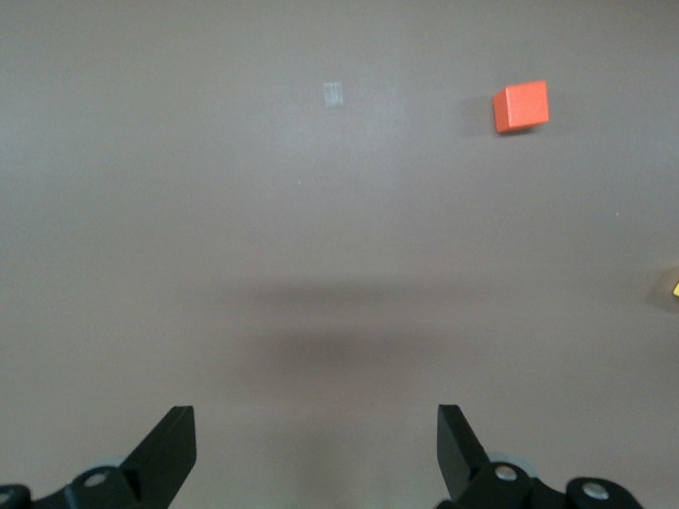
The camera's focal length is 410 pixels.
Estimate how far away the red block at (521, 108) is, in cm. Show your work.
Physical size ≈ 5.6 cm
Endpoints: (518, 84), (524, 129)
Apparent size = √((524 - 518)² + (129 - 84)²) = 45 px
Depth = focal length × physical size / apparent size = 410 × 5.6 / 45 = 51.0 cm
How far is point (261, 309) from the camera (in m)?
0.60
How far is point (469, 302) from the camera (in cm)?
59.5
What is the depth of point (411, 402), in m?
0.62
